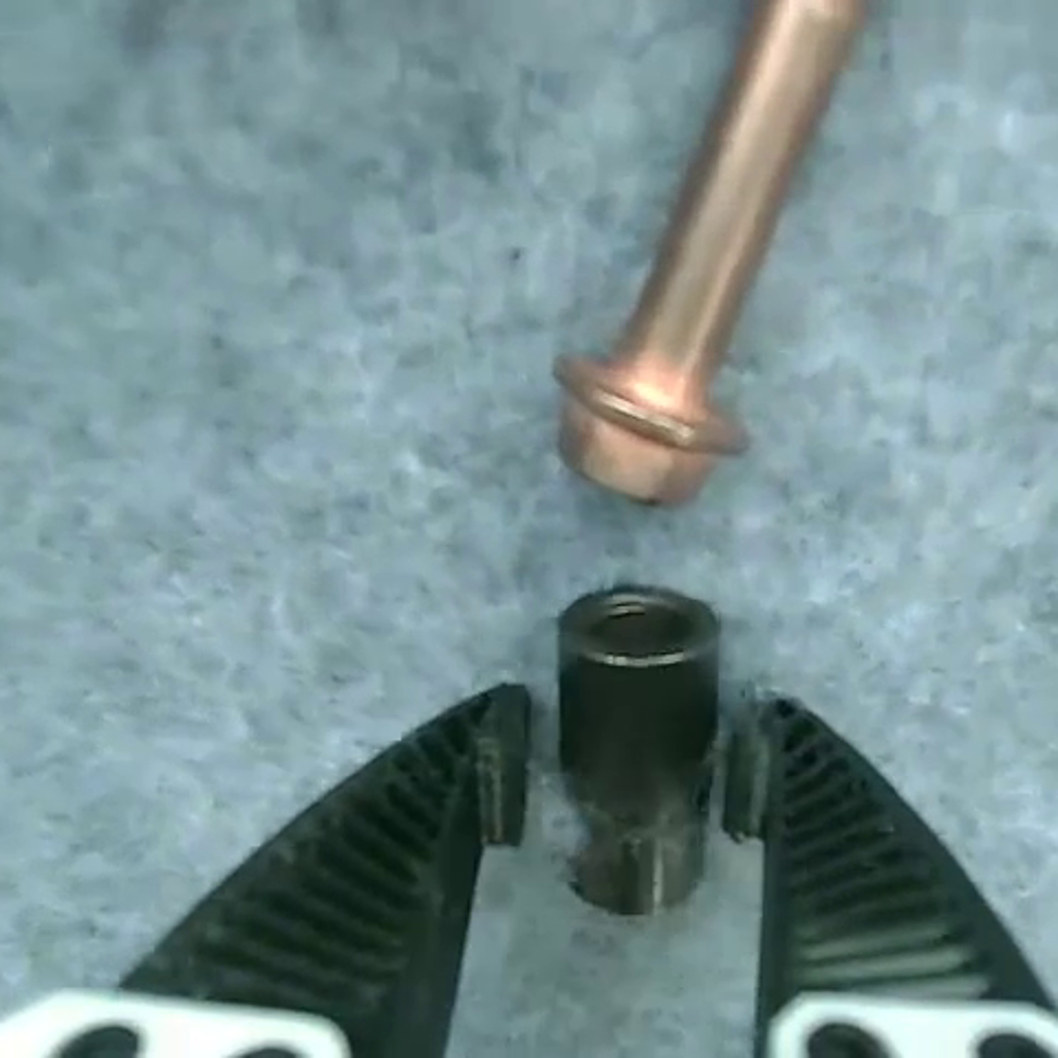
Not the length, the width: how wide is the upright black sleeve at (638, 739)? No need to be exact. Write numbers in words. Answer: Eighteen millimetres.
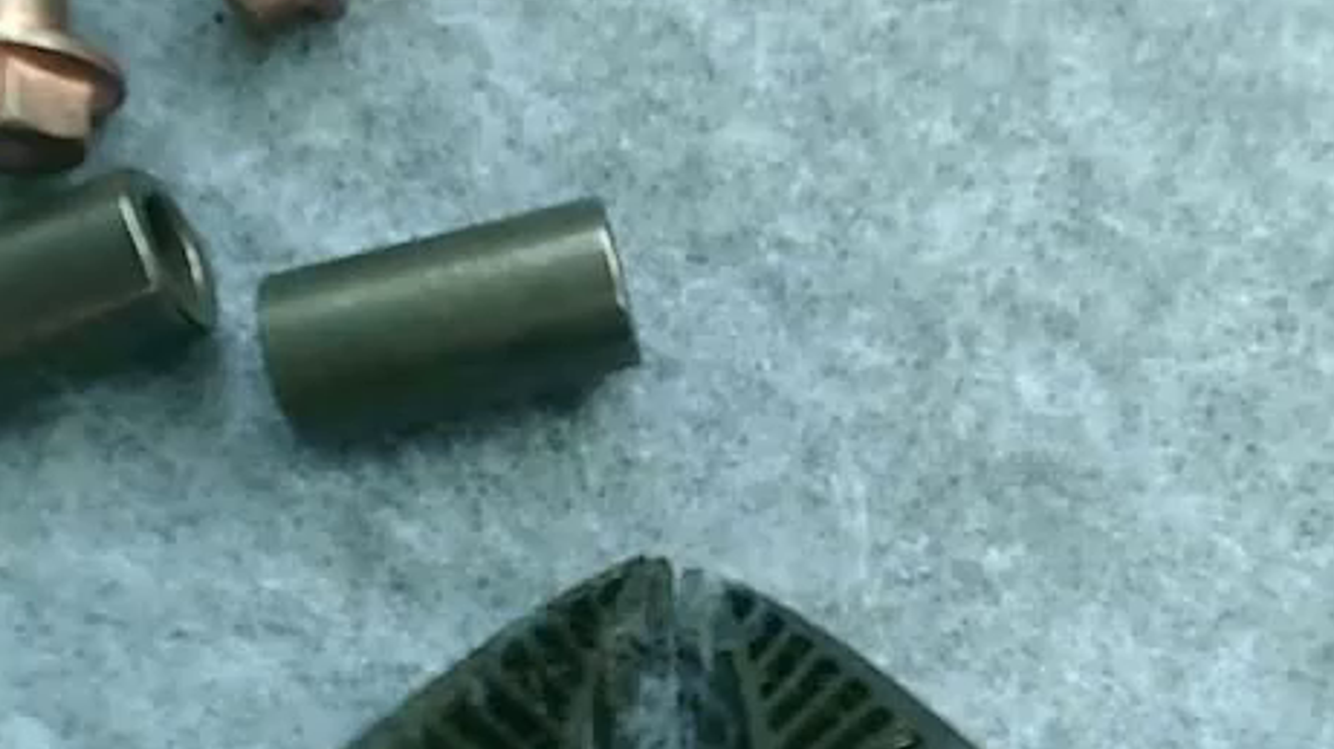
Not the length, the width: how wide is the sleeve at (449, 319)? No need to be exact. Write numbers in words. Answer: Nineteen millimetres.
